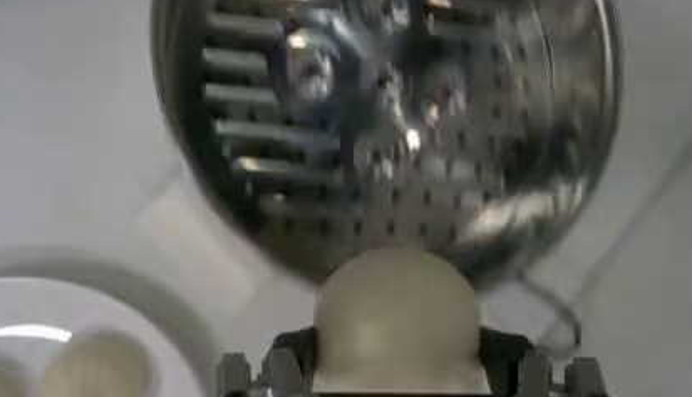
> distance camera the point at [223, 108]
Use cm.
37.5 cm.
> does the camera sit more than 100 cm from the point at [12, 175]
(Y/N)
N.
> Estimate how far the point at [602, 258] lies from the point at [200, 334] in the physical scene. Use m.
0.430 m.
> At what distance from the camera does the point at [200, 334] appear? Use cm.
49.6 cm.
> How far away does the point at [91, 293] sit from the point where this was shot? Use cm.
46.4 cm.
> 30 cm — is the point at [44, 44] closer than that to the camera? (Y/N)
N.
